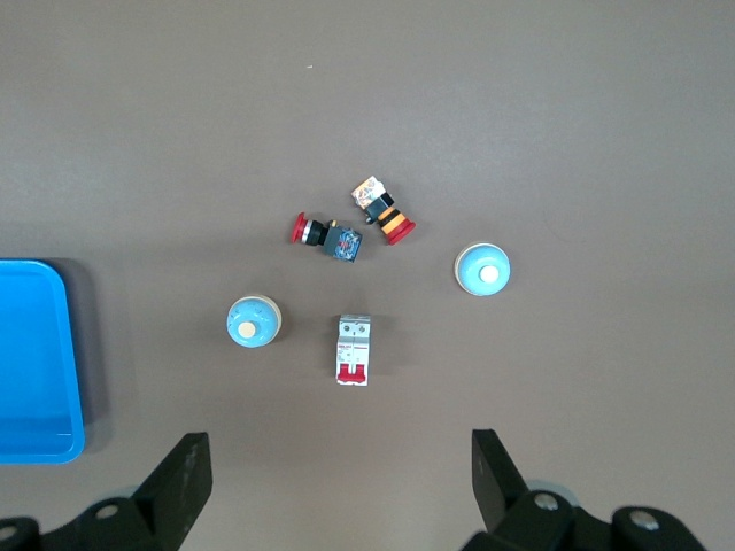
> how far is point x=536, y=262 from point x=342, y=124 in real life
approximately 0.282 m
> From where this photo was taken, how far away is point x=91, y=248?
approximately 0.539 m
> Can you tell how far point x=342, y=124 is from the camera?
approximately 0.508 m
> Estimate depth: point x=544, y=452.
approximately 0.582 m
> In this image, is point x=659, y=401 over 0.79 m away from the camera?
no
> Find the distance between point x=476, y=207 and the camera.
approximately 0.524 m
